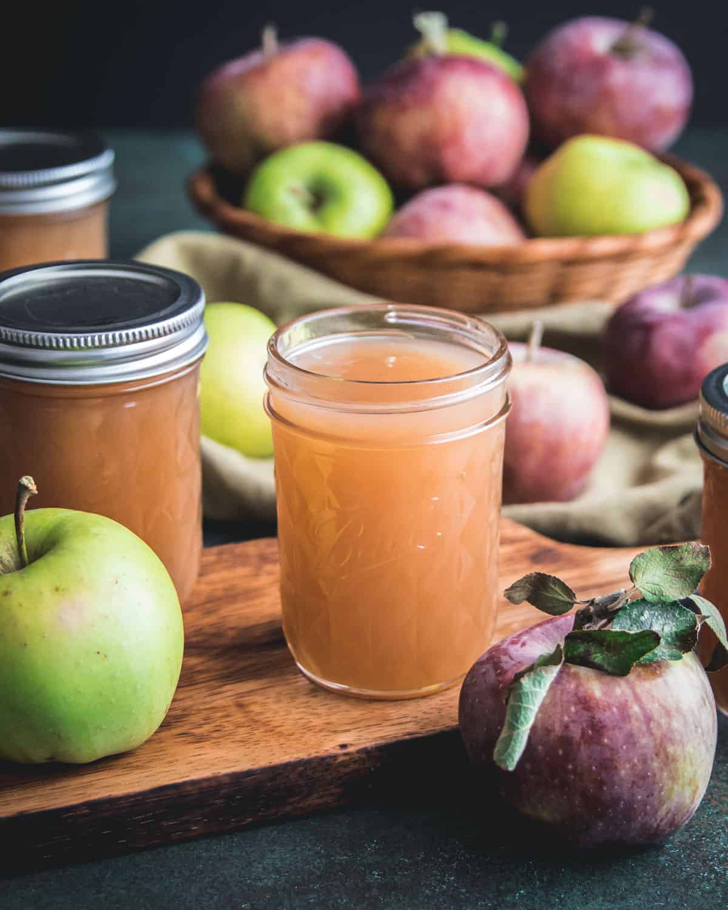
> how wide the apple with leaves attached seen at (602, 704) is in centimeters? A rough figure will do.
About 7 cm.
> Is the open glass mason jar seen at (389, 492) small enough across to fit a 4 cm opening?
Nope.
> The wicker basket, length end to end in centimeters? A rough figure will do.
About 21 cm.
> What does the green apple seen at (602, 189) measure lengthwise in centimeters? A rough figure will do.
About 7 cm.
